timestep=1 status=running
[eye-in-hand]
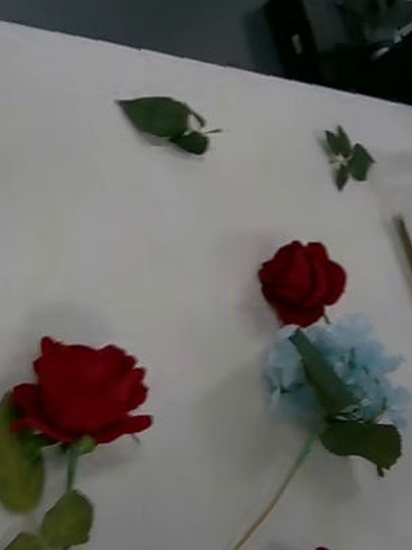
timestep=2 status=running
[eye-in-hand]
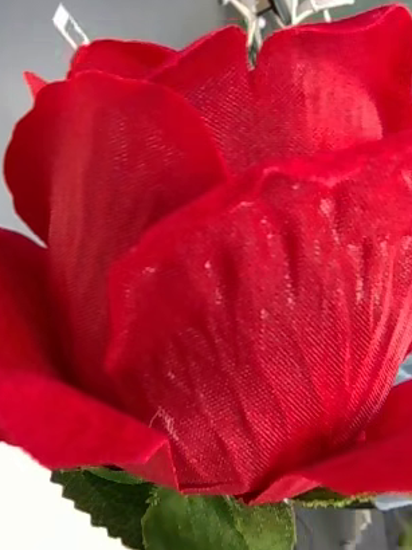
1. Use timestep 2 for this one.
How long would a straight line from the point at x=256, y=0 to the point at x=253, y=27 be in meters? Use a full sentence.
Measured in 3D, the distance from the point at x=256, y=0 to the point at x=253, y=27 is 0.272 metres.
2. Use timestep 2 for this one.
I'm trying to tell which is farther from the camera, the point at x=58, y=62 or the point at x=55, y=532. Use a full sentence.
Between the point at x=58, y=62 and the point at x=55, y=532, the greater distance from the camera belongs to the point at x=58, y=62.
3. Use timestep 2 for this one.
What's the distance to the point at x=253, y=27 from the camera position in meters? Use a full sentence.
Looking through the camera, the point at x=253, y=27 is about 4.623 metres away.
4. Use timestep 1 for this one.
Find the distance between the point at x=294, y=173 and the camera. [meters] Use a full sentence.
The point at x=294, y=173 appears at a camera distance of 0.701 metres.
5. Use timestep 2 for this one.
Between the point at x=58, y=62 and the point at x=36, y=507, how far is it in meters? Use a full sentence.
Measured in 3D, the distance from the point at x=36, y=507 to the point at x=58, y=62 is 1.971 metres.
